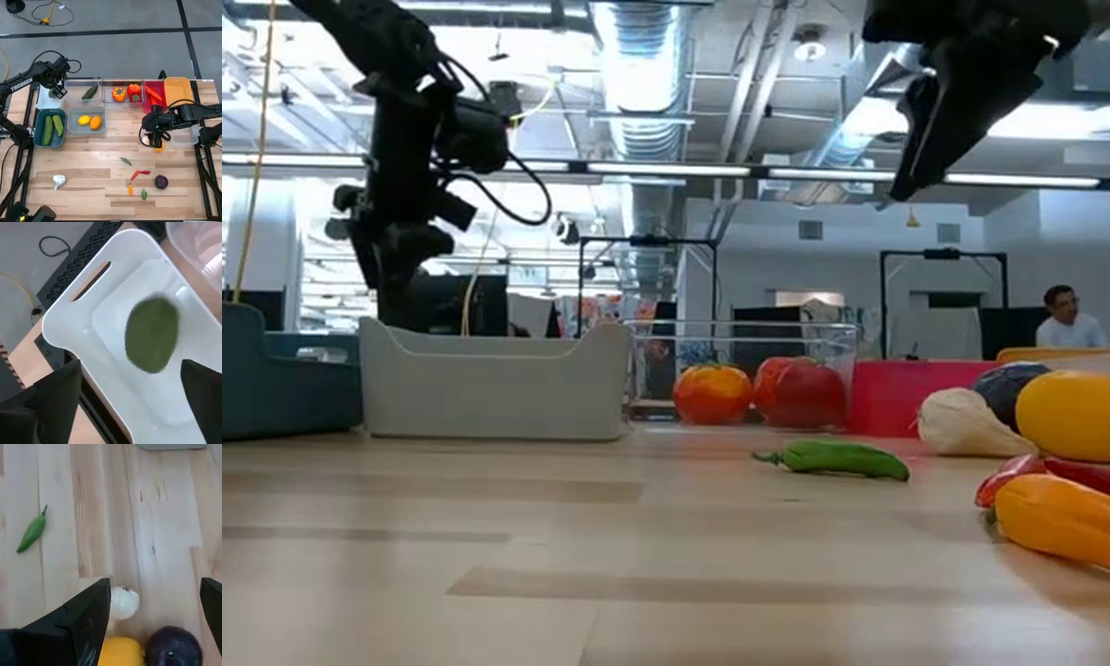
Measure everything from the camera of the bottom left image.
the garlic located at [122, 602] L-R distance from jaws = left: 0.026 metres
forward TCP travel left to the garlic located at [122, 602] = 0.104 metres
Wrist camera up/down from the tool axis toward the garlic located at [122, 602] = down
